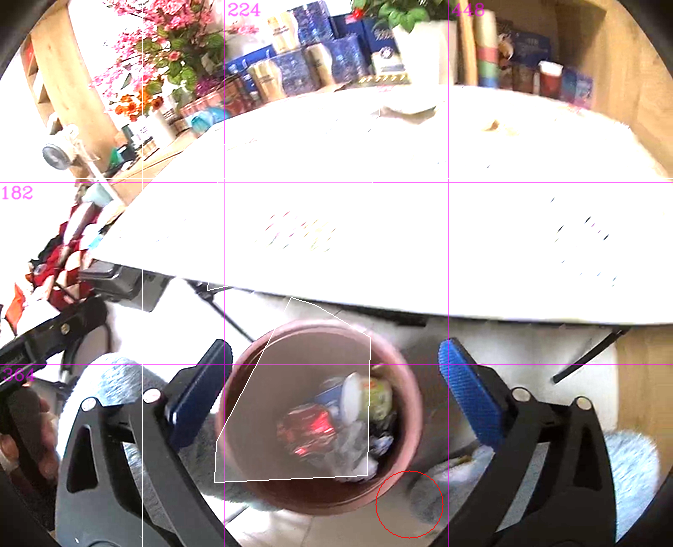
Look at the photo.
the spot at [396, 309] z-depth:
0.161m
